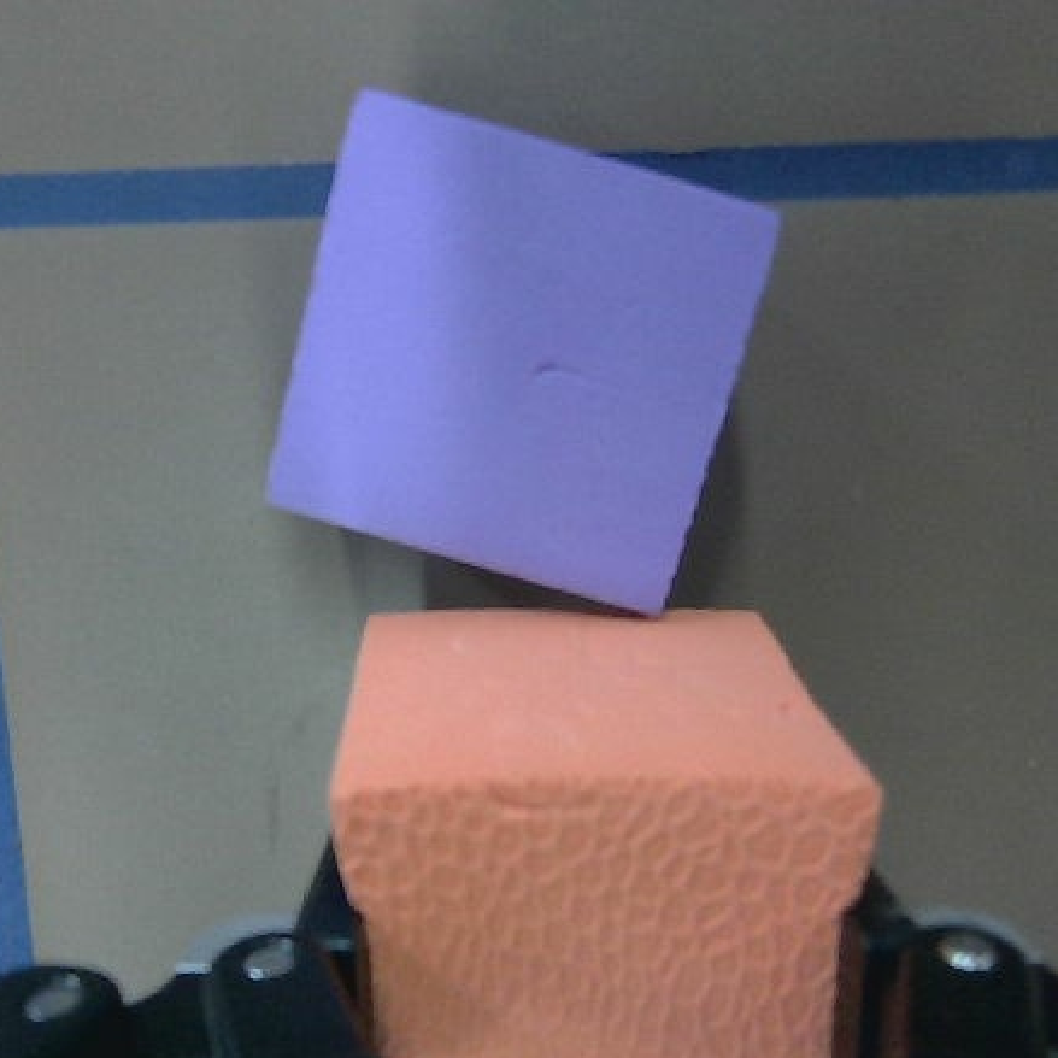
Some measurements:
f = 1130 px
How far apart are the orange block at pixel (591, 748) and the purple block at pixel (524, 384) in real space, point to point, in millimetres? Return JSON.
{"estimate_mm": 55}

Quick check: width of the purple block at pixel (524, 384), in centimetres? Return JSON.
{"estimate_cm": 6}

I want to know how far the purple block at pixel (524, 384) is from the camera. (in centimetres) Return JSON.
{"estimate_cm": 16}

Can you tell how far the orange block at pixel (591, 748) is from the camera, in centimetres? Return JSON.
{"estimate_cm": 13}

